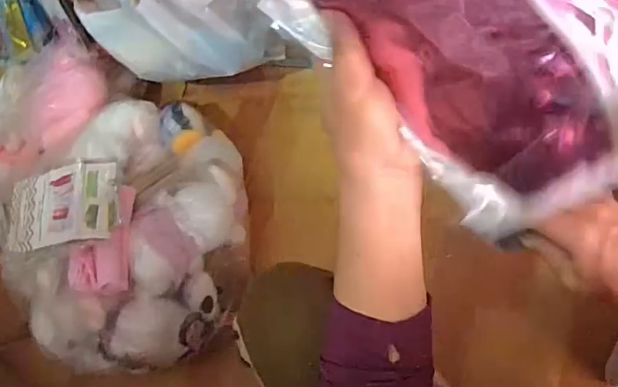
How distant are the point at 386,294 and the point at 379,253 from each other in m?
0.028

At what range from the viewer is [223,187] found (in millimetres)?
826

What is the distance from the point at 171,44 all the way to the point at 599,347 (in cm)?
86.3

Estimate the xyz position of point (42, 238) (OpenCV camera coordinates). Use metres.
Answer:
(-0.436, 0.059, 0.688)

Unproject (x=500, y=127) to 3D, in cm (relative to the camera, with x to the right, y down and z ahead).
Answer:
(10.7, -3.9, 25.8)

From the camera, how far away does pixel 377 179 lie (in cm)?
28.8

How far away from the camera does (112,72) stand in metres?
0.971

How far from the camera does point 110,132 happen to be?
87.1 cm

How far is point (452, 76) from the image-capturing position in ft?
0.851

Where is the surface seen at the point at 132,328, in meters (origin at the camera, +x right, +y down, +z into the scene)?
(-0.298, 0.204, 0.729)

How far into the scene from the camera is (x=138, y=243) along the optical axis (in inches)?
29.13

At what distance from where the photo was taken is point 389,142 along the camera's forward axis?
0.284 metres

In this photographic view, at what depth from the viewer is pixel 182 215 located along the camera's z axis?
79.6cm

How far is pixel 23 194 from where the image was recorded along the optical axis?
0.719m
